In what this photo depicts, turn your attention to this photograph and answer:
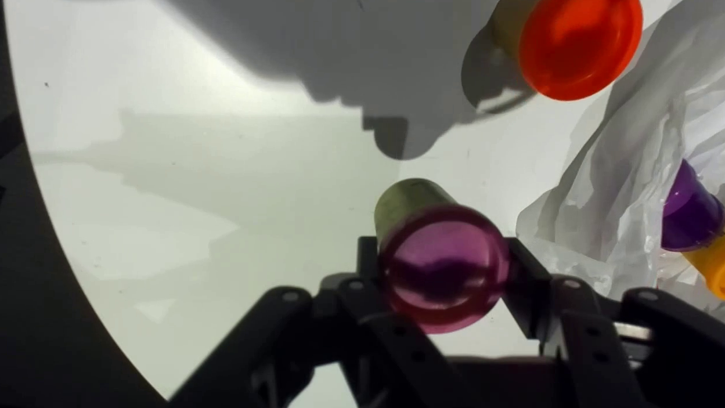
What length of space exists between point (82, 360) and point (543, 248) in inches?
60.22

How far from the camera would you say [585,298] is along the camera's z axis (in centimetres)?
11.8

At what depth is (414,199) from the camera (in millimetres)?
168

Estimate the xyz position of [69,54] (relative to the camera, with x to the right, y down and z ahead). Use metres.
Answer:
(-0.141, -0.072, 0.206)

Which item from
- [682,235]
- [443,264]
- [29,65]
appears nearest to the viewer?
[443,264]

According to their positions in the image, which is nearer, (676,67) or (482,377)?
(482,377)

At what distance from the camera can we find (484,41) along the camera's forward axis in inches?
9.07

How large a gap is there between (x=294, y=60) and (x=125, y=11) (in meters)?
0.080

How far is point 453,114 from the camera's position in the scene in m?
0.251

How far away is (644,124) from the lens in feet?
0.769

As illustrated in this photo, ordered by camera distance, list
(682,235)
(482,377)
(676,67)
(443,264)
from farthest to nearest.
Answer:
(682,235) → (676,67) → (443,264) → (482,377)

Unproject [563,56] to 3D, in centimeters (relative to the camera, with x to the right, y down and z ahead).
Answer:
(8.8, -6.5, 18.8)

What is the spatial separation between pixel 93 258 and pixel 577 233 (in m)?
0.308

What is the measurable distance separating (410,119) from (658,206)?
137 mm

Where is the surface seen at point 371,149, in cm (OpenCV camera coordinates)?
(0.5, -3.3, 25.7)

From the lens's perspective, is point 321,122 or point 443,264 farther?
point 321,122

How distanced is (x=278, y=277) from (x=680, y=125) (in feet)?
0.819

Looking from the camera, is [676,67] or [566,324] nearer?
[566,324]

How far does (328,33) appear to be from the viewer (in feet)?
0.714

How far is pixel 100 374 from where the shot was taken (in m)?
1.391

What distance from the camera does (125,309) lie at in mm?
300

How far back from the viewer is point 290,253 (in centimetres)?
29.2

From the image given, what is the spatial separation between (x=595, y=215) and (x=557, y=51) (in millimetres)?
115
